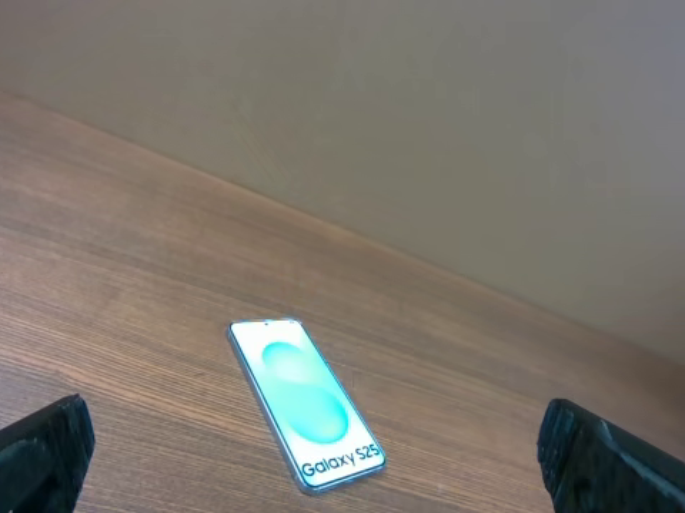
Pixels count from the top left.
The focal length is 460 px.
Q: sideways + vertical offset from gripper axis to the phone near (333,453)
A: It's 0.3 in to the right and 7.2 in down in the gripper's frame.
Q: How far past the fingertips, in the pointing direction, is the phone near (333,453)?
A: Roughly 5.9 in ahead of the tips.
